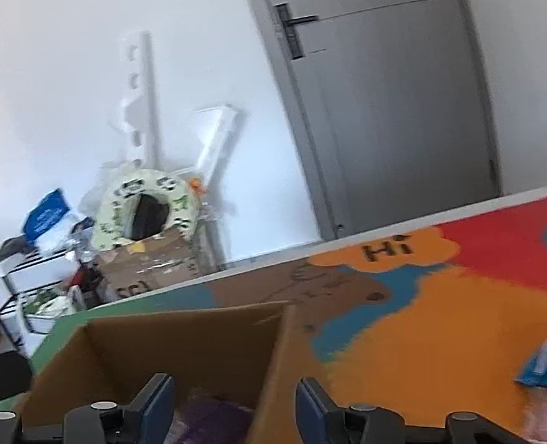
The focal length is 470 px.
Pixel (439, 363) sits 12 in from the camera.
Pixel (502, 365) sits 11 in from the camera.
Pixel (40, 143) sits 73 in from the camera.
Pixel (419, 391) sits 12 in from the camera.
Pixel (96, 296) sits 75 in from the camera.
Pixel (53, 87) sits 69 in from the camera.
